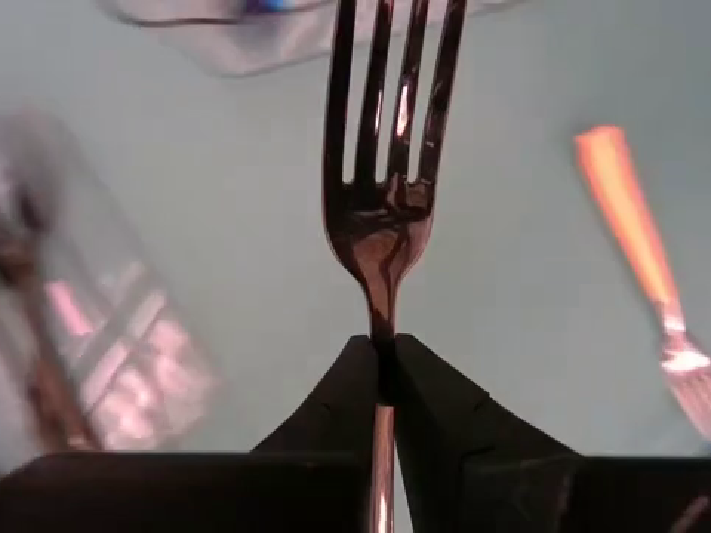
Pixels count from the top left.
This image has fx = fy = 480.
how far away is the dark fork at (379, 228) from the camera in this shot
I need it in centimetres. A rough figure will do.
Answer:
about 10 centimetres
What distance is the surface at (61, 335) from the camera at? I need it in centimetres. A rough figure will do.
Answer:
about 30 centimetres
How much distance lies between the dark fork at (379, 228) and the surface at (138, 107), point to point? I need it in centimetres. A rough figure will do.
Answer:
about 25 centimetres
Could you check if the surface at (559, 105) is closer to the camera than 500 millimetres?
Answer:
yes
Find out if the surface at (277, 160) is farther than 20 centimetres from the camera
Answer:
yes
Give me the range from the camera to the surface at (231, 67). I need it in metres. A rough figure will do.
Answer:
about 0.29 metres
